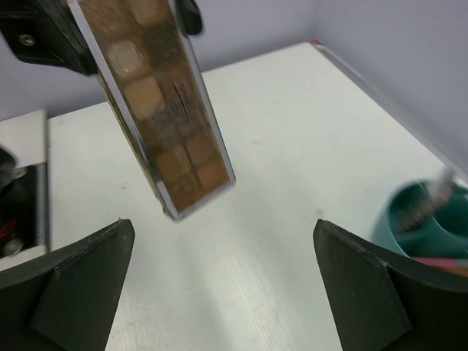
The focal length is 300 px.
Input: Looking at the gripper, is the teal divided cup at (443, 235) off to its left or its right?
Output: right
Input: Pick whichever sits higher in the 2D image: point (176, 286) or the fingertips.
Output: the fingertips
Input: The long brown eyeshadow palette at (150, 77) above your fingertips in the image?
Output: yes
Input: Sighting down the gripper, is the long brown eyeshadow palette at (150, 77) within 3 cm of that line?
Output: no
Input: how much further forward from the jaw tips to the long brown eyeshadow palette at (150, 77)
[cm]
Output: 6.3
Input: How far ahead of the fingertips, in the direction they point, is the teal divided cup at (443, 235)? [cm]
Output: 10.2
